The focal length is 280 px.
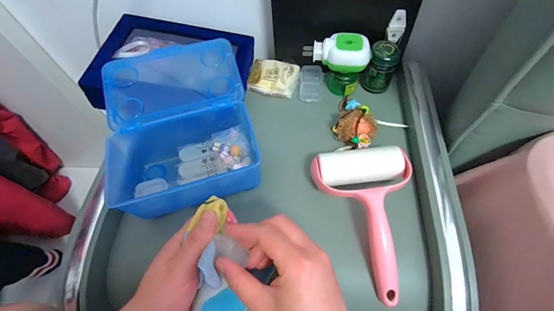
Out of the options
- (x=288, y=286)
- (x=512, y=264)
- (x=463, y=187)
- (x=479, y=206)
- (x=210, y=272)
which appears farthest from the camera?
(x=463, y=187)

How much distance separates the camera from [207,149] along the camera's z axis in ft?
1.21

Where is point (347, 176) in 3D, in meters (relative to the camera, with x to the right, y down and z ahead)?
(0.087, 0.025, 0.338)

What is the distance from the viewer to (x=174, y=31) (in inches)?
18.20

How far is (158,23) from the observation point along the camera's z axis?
1.496 ft

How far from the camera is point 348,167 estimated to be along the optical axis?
340 millimetres

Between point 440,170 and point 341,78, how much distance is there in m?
0.19

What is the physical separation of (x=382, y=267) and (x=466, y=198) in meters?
0.16

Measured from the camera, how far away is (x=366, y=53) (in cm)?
37.6

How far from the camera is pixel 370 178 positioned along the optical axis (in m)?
0.34

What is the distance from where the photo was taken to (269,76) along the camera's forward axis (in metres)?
0.45

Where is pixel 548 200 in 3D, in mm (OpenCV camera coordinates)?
(262, 44, 258)

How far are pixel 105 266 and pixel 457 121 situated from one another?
46.8cm

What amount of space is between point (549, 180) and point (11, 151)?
2.984ft

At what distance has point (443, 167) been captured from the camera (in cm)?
34.5

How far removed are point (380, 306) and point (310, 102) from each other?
291 millimetres

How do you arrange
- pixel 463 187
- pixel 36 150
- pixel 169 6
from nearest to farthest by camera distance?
pixel 463 187 < pixel 169 6 < pixel 36 150

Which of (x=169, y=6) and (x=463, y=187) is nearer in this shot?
(x=463, y=187)

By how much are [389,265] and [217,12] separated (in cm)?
42.5

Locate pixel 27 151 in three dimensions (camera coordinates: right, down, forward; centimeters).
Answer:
(-56.8, -1.0, 68.7)

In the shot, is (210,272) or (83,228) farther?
(83,228)

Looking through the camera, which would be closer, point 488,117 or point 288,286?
point 288,286

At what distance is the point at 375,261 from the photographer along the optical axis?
0.966ft
